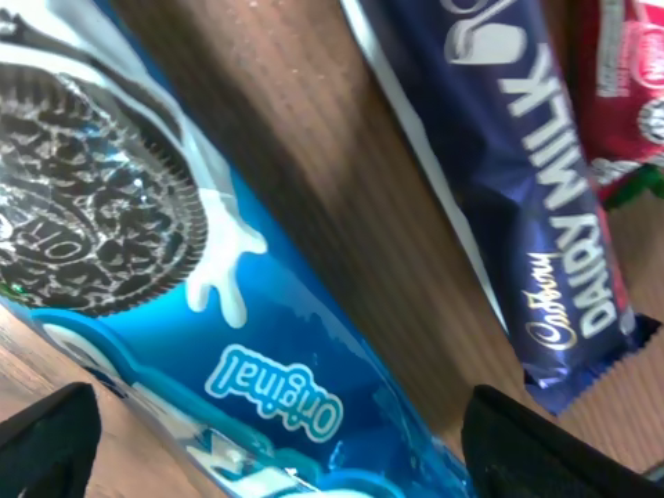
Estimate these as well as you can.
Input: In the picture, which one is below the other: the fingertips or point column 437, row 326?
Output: the fingertips
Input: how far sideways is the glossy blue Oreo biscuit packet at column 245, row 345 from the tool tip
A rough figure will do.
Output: 4 millimetres to the left
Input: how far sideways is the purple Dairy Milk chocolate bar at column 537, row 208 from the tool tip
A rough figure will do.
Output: 54 millimetres to the right
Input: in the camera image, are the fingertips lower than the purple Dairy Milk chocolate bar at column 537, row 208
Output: yes
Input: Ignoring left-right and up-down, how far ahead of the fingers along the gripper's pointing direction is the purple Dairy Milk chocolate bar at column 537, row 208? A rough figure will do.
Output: 15 millimetres
